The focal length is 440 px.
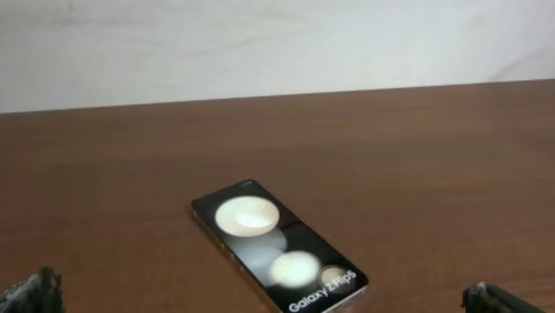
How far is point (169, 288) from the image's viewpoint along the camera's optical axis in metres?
0.321

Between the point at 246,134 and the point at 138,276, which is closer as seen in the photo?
the point at 138,276

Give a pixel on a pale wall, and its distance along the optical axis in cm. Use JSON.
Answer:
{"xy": [270, 2], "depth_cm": 56.8}

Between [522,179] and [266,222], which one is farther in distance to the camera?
[522,179]

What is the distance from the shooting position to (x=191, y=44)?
1.903 feet

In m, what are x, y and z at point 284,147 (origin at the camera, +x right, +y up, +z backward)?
(0.007, 0.010, -0.504)

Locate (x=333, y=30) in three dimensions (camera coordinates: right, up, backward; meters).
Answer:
(0.077, 0.175, -0.600)

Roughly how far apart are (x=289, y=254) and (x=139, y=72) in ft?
1.208

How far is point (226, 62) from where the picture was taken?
598mm

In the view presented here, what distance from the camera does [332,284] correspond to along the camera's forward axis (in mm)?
317

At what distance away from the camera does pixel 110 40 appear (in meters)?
0.561

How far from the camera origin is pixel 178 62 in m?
0.588

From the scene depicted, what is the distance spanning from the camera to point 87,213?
0.397 metres

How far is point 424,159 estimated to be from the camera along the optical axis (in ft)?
1.575

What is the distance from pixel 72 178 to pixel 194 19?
0.841ft

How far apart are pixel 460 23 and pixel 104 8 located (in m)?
0.488

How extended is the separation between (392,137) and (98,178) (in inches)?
13.22

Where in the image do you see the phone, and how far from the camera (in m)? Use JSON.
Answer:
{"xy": [280, 253], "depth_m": 0.344}

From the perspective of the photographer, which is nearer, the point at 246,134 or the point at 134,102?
the point at 246,134
